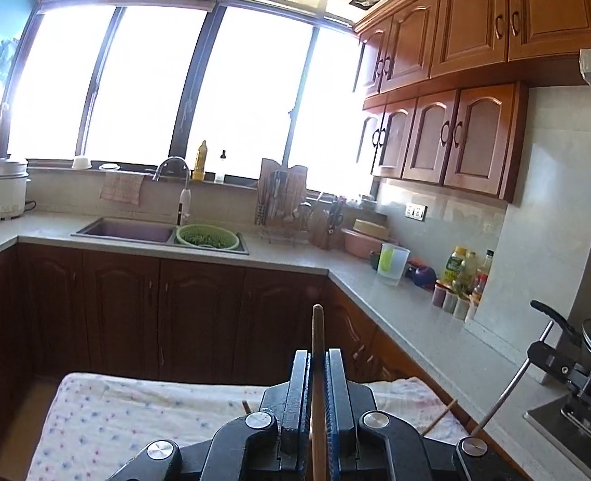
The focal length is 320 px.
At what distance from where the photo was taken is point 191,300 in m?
1.26

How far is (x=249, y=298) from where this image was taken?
1327 millimetres

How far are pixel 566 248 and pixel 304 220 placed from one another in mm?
1270

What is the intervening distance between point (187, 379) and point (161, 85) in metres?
1.67

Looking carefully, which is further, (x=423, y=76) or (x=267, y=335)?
(x=267, y=335)

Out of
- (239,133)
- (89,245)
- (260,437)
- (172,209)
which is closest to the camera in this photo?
(260,437)

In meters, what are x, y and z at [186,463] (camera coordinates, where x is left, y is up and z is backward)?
(0.027, -0.051, -0.059)

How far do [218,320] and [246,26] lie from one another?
1771 mm

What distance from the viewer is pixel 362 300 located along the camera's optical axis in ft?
3.52

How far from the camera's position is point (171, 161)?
1.68 m

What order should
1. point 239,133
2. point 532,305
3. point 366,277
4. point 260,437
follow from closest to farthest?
1. point 260,437
2. point 532,305
3. point 366,277
4. point 239,133

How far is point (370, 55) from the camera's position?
160.7 centimetres

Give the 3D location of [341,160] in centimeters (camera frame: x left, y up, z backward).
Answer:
(-29.3, 52.6, -204.8)

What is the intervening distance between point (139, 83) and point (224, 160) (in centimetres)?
77.0

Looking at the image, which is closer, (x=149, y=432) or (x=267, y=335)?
(x=149, y=432)

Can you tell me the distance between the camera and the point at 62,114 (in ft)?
4.98

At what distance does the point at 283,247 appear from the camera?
1.60 meters

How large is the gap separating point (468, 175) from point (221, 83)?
150.1 cm

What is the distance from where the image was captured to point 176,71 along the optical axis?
5.539ft

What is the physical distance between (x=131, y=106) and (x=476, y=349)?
6.931 feet

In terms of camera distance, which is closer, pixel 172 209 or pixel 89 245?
pixel 89 245

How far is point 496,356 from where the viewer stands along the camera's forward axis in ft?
2.52

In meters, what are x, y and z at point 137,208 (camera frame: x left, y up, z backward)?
(0.862, 0.192, -1.604)
